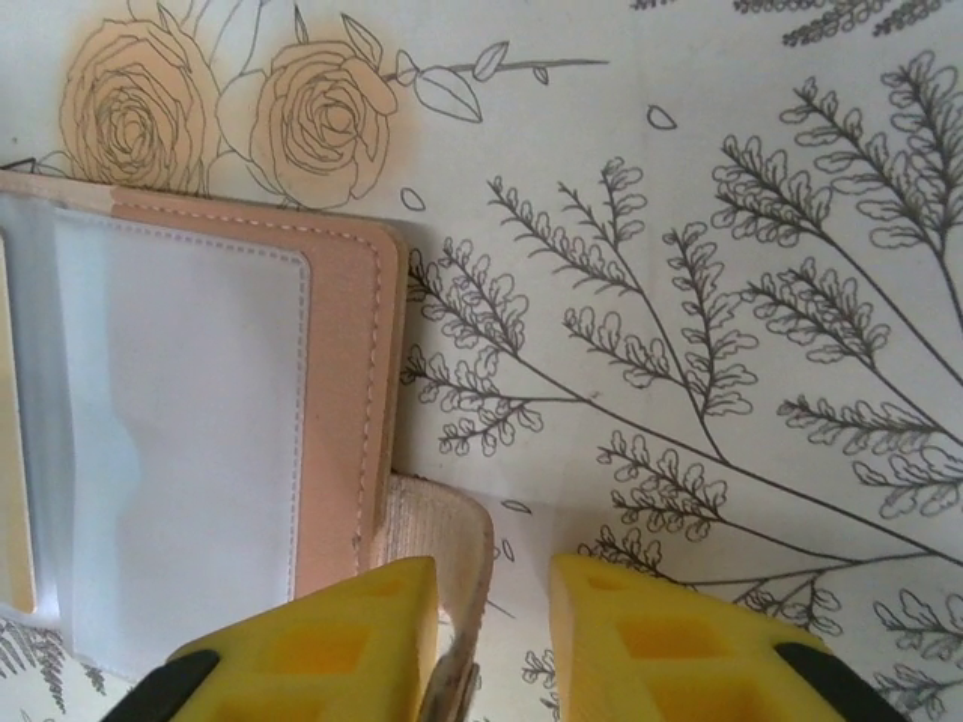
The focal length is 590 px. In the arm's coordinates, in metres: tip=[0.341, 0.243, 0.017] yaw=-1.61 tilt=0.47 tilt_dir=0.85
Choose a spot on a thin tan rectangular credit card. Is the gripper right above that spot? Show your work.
Thin tan rectangular credit card: pixel (11, 522)
Spot straight below the gripper: (493, 584)
Gap right in the image ~ -0.112 m
Gap up in the image ~ -0.003 m
Image right, in the arm's axes = (cos(yaw), sin(yaw)) = (cos(-1.61), sin(-1.61)) = (-0.039, -0.999)
Image up, in the arm's axes = (-sin(yaw), cos(yaw)) = (0.999, -0.039)
Move = gap right * image right + gap up * image up = -0.112 * (-0.039, -0.999) + (-0.003) * (0.999, -0.039) = (0.001, 0.112) m
Target = tip + move = (0.341, 0.243) + (0.001, 0.112) = (0.342, 0.355) m
Length of the move = sqrt(0.001**2 + 0.112**2) = 0.112 m
Lined up (within 0.02 m)? 0.112 >= 0.02, so no
